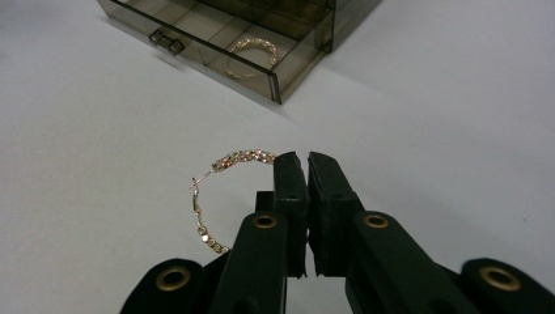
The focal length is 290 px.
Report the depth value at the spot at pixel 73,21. Approximately 0.298 meters
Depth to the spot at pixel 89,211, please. Approximately 0.177 meters
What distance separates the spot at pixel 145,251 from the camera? Approximately 0.161 meters
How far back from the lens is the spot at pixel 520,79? Approximately 0.202 meters
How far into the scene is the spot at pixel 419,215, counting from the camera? Approximately 0.157 meters
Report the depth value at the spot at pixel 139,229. Approximately 0.168 meters
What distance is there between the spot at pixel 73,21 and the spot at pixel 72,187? Approximately 0.213 meters
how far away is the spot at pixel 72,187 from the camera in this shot Approximately 0.188 meters
